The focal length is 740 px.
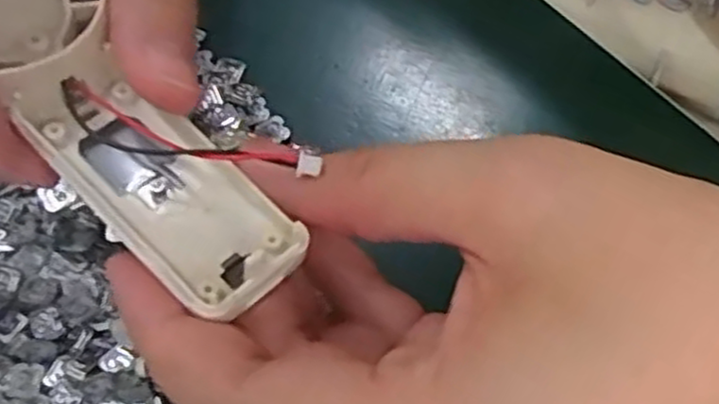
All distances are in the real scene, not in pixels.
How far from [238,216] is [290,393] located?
0.141 ft

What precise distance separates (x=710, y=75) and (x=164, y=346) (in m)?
0.228

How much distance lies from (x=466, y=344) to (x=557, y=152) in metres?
0.037

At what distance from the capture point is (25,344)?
0.232 metres

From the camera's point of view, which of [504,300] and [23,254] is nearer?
[504,300]

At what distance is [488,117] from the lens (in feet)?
1.053

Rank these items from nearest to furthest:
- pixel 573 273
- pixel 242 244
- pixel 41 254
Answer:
pixel 573 273
pixel 242 244
pixel 41 254

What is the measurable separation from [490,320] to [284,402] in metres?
0.034

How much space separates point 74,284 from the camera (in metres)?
0.236

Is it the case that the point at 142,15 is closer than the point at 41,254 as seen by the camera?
Yes

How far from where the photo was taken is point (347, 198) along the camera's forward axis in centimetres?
13.9

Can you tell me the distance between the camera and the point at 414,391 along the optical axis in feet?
0.362

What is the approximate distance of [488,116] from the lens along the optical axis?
321 mm

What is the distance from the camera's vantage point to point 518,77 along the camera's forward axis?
32.2cm

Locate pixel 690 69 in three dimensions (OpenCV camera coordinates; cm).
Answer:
(12.5, -5.0, 27.1)

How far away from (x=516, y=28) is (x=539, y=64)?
0.062 feet

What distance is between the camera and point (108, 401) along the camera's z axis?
22.5 centimetres

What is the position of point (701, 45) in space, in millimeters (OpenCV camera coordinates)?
(126, -58, 263)

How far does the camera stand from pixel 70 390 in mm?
228

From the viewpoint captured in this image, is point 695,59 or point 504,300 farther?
point 695,59

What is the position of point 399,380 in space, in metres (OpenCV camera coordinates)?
(0.006, 0.027, 0.112)

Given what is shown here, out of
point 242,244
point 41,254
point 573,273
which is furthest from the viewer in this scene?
point 41,254

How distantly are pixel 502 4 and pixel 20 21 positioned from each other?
0.222 metres
